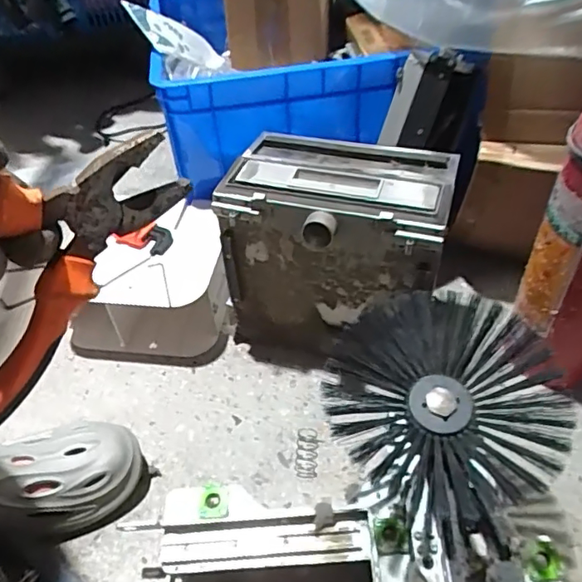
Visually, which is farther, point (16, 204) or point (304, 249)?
point (304, 249)

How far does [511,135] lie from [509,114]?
0.095 ft

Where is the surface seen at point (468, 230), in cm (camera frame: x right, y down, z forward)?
(27.1, -9.2, 82.1)

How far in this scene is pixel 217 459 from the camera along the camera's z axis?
68.4 centimetres

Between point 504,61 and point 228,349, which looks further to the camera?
point 228,349

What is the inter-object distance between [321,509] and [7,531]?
337 mm

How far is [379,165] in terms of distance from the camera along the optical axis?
694mm

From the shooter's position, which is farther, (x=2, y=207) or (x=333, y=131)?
(x=333, y=131)

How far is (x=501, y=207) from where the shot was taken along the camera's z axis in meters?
0.764

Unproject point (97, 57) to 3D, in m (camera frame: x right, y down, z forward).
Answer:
(-0.492, -0.593, 1.378)

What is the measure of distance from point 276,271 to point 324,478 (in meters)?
0.266

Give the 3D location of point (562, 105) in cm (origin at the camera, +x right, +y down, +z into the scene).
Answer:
(32.8, -22.3, 65.1)

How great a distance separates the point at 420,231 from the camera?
0.581 m

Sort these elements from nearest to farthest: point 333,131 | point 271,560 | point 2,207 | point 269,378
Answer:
point 2,207, point 271,560, point 269,378, point 333,131

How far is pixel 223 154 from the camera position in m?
0.883

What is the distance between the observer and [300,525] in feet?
1.771

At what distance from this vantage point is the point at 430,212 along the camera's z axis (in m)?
0.591

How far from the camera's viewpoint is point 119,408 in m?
0.738

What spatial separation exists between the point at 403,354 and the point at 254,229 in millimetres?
238

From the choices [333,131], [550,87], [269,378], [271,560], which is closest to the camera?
[271,560]

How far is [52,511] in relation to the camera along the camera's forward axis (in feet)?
1.931

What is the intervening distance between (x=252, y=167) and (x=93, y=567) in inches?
19.87

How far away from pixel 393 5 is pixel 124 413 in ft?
2.409
